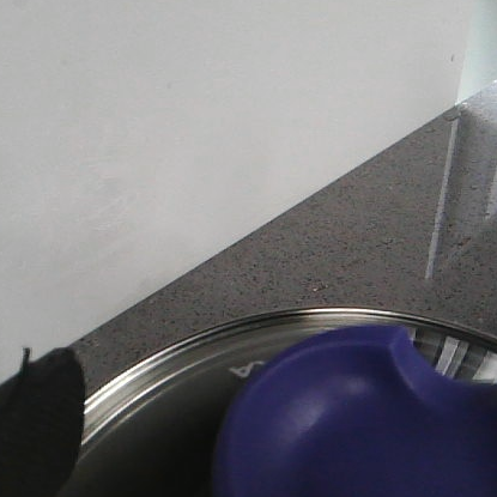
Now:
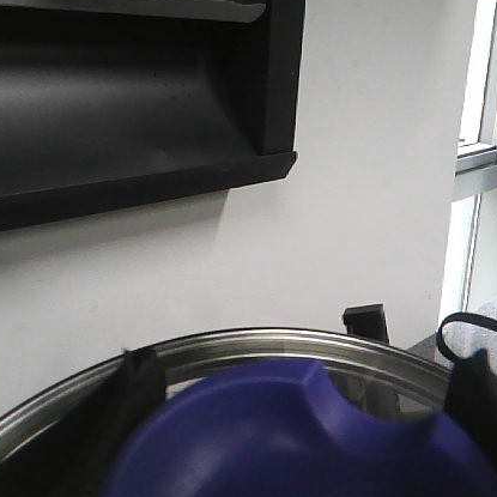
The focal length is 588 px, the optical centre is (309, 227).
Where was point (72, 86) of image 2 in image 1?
out of view
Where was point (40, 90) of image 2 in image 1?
out of view
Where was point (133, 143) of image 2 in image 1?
out of view
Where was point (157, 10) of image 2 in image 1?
out of view
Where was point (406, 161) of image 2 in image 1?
out of view
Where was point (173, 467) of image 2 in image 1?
on the gripper
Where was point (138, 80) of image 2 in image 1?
out of view
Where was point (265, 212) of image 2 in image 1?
out of view
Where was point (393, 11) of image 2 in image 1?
out of view
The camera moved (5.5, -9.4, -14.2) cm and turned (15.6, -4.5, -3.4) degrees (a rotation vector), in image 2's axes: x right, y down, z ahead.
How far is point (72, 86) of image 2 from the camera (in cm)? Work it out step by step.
Match in image 1: out of view, so can't triangulate
Depth ≈ 35.7 cm
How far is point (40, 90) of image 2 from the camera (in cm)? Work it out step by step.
Match in image 1: out of view, so can't triangulate
Depth ≈ 34.2 cm
